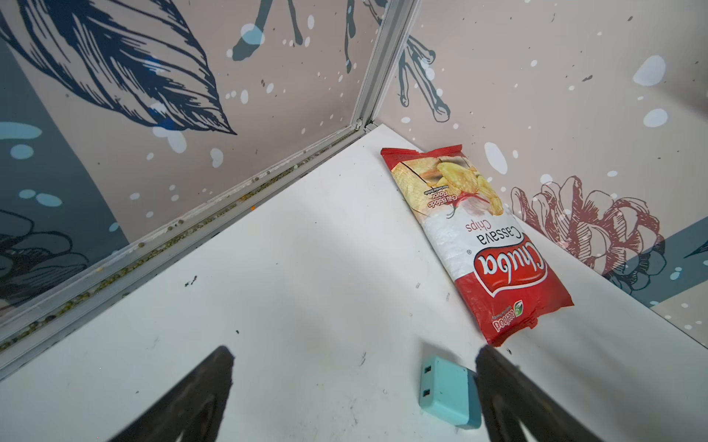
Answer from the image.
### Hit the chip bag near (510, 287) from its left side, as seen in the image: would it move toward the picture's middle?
no

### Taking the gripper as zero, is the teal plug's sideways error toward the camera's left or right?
right

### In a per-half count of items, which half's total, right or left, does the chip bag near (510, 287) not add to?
left

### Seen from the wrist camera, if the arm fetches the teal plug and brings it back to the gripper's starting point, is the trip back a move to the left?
yes

